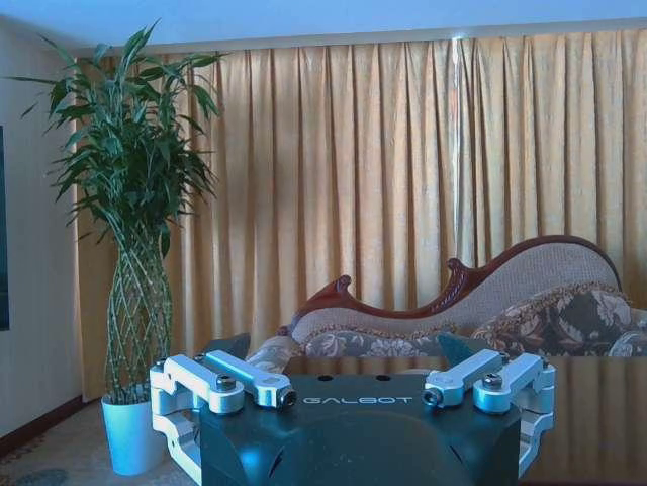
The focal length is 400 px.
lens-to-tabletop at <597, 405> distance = 2.0 feet
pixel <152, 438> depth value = 6.0 feet
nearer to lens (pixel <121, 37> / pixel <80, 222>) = pixel <121, 37>
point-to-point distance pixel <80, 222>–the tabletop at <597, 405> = 9.6 feet
